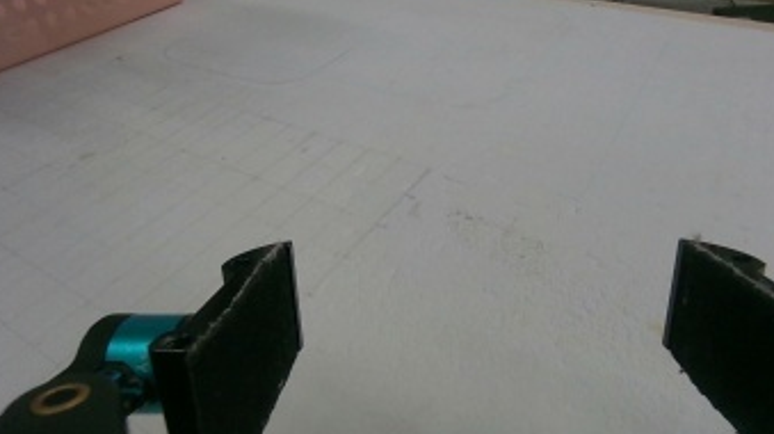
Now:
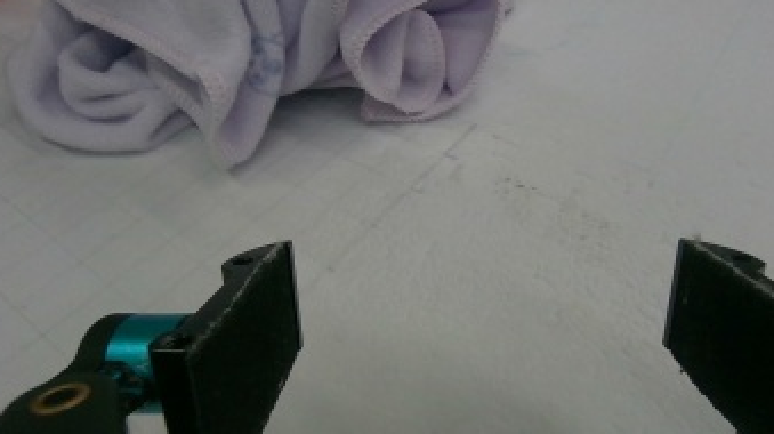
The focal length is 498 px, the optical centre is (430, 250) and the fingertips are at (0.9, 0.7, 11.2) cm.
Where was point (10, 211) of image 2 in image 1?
out of view
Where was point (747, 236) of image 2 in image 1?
[658, 248]
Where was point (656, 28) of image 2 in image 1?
[582, 80]
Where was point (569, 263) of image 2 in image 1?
[511, 278]
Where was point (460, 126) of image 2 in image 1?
[417, 170]
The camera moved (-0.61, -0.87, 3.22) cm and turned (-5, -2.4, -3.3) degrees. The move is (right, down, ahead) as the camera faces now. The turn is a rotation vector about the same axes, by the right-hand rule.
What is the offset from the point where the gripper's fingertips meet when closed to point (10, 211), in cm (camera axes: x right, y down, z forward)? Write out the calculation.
In image 1: out of view, so can't triangulate
Depth ≈ 19.7 cm
Right of the camera ≈ -16.8 cm
Down from the camera ≈ -1.6 cm
From the fingertips = (right, down, depth) - fingertips = (-16.8, -1.6, 19.7) - (0.9, 0.7, 11.2) = (-17.7, -2.3, 8.5) cm
Between the fingers? no
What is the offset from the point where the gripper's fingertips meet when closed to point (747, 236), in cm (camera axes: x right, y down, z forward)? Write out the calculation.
In image 1: (658, 248)
Lens distortion: small
Corrected for the turn = (658, 248) rotated by (5, 2.4, 3.3) degrees = (685, 218)
Parallax in x = 685 - 747 = -62 px
Pixels from centre = 685 - 430 = 255 px
Depth = (focal length * move right - pixels from centre * move ahead) / parallax = (498 * (-0.61) - 255 * 3.22) / (-62) = (-303.78 - 821.1) / (-62) = -1124.88 / (-62) = 18.1 cm
Right of the camera = (x - centre x) * depth / focal length = (747 - 430) * 18.1 / 498 = 11.5 cm
Down from the camera = (y - centre y) * depth / focal length = (236 - 250) * 18.1 / 498 = -0.5 cm
From the fingertips = (right, down, depth) - fingertips = (11.5, -0.5, 18.1) - (0.9, 0.7, 11.2) = (10.6, -1.2, 6.9) cm
Between the fingers? no
